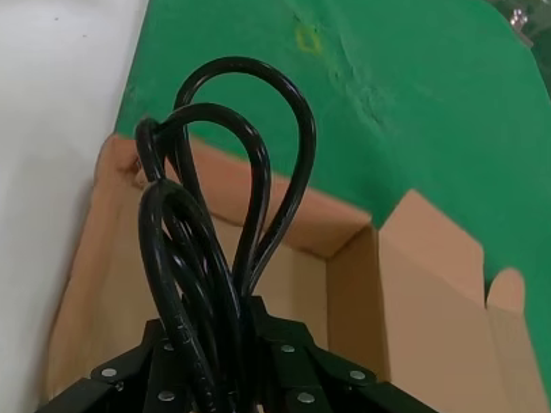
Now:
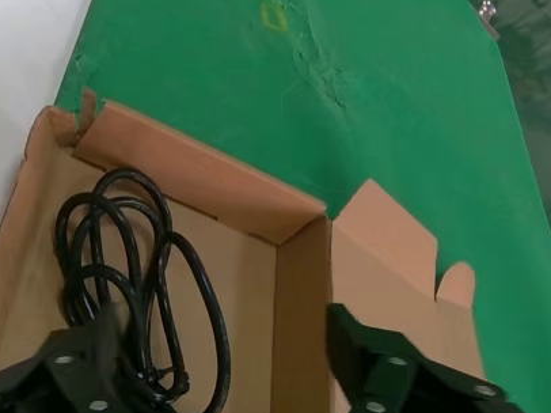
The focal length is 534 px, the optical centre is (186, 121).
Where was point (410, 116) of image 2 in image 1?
[448, 127]
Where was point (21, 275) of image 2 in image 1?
[94, 289]
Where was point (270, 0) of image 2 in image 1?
[304, 25]
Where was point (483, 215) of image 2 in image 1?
[529, 222]
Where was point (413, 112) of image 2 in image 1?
[450, 123]
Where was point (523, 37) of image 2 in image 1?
out of view
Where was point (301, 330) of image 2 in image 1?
[356, 336]
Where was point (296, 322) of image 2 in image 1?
[350, 329]
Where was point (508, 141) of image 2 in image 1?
[549, 148]
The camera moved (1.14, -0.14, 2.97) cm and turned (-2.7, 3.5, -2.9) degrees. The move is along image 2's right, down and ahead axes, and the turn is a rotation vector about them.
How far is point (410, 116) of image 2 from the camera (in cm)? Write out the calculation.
In image 1: (448, 127)
Lens distortion: small
Without the rotation = (448, 127) rotated by (2.7, -3.5, 2.9) degrees = (409, 114)
Shift in y = 114 - 116 = -2 px, too small to triangulate
Depth ≈ 58.3 cm
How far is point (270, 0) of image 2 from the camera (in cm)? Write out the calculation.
In image 1: (304, 25)
Lens distortion: small
Without the rotation = (304, 25) rotated by (2.7, -3.5, 2.9) degrees = (276, 5)
Shift in x = 276 - 270 = 6 px, too small to triangulate
Depth ≈ 54.2 cm
